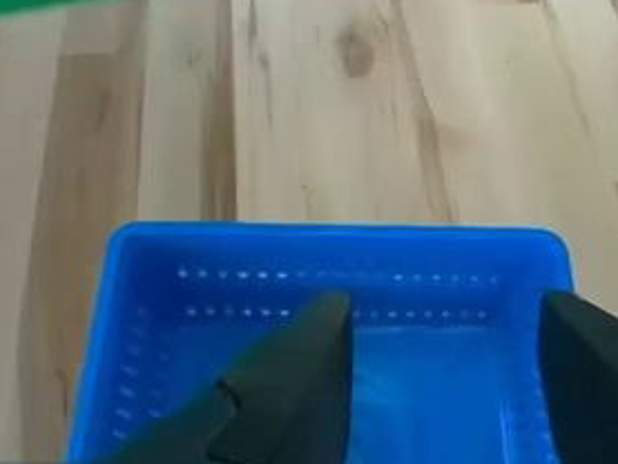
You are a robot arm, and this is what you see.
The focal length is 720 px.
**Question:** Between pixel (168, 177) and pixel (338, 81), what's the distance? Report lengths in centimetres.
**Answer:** Close to 10.1 cm.

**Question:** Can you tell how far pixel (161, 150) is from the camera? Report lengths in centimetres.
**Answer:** 35.4 cm or so.

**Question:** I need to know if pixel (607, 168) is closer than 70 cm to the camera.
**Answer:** yes

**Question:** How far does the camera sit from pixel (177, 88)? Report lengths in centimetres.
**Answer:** Close to 37.4 cm.

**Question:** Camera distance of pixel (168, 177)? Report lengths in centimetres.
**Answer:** 34.7 cm from the camera.

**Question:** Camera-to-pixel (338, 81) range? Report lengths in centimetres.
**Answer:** Somewhere near 37.7 cm.

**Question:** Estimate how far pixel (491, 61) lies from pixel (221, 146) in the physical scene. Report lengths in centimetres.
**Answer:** approx 15.4 cm

